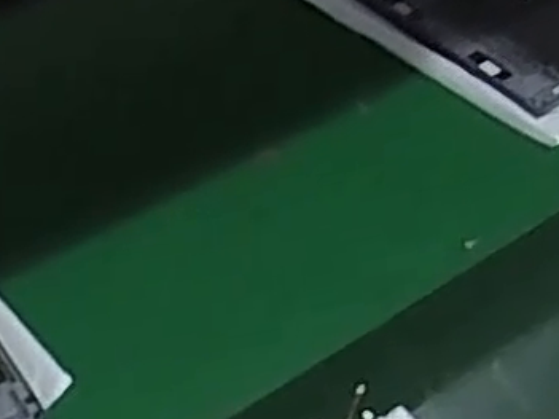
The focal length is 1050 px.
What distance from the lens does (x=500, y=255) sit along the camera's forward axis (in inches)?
18.93

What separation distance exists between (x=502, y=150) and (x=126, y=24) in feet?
0.705

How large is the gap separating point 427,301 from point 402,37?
0.613ft

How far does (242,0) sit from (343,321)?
219mm

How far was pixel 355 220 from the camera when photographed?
50.9 centimetres

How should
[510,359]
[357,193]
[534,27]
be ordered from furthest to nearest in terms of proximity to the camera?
1. [534,27]
2. [357,193]
3. [510,359]

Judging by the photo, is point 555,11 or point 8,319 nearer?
point 8,319

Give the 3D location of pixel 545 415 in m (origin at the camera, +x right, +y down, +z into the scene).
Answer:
(0.109, 0.084, 0.431)

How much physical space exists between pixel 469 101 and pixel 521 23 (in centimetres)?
8.0

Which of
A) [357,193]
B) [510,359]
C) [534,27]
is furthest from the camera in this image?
[534,27]

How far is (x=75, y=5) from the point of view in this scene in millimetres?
585

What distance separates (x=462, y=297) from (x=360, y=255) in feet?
0.180

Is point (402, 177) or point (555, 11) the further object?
point (555, 11)

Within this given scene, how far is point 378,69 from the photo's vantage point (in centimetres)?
57.4

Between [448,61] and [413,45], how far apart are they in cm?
2.2

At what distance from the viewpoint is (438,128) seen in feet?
1.799

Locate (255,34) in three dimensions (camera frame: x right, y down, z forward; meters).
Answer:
(-0.013, -0.096, 0.581)

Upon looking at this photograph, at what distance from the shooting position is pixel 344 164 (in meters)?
0.535

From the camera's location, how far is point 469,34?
1.968ft

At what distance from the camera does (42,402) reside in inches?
16.67

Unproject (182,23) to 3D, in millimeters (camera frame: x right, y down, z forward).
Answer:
(-54, -103, 585)

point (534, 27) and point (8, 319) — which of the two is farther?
point (534, 27)

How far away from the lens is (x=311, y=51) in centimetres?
57.7
